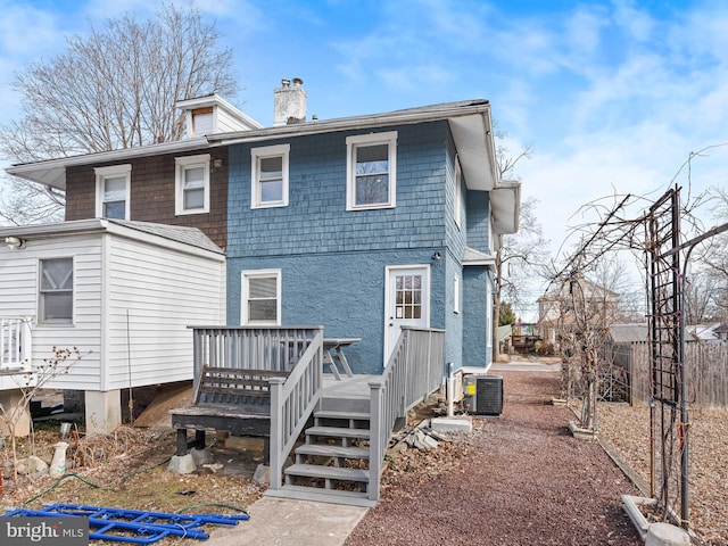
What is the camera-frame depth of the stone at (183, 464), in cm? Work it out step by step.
Opposite edges: (167, 468), (196, 468)
Actual size across the line of sight ~ 36.7 cm
Apparent size = 196 - 167 = 29 px
Focal length ~ 490 px
Depth = focal length * actual size / apparent size = 490 * 36.7 / 29 = 620.1 cm
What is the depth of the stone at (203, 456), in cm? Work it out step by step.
Opposite edges: (193, 447), (200, 467)
Actual size across the line of sight ~ 27.4 cm
Apparent size = sqrt((200 - 193)**2 + (467 - 447)**2) = 21 px
Depth = focal length * actual size / apparent size = 490 * 27.4 / 21 = 639.3 cm
